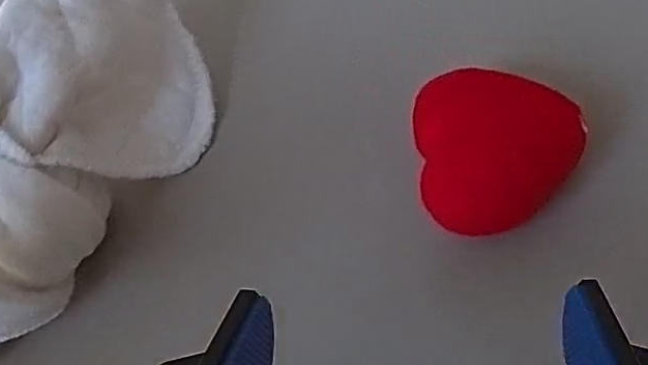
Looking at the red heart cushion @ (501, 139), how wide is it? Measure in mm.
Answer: 42 mm
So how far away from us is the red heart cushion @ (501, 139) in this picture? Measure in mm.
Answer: 159 mm
